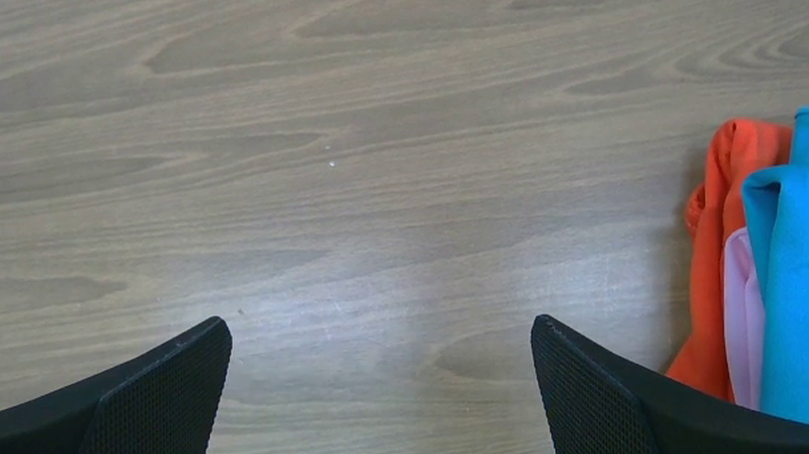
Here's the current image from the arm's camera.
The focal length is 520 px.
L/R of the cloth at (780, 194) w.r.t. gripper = right
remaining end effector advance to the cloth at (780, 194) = 0.05 m
